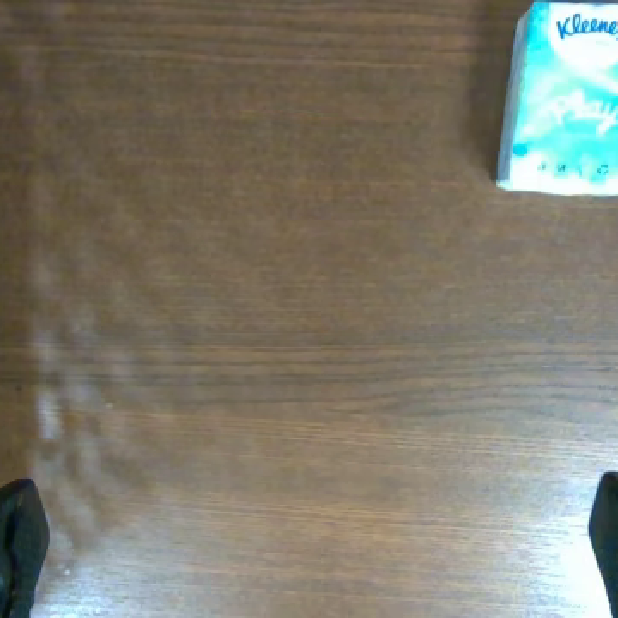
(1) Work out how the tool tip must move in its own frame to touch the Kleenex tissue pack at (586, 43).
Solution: right by 108mm, up by 71mm, forward by 180mm
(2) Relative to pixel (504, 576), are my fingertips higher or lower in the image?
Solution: higher
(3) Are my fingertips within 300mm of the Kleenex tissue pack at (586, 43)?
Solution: yes
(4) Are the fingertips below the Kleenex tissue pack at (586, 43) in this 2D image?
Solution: yes
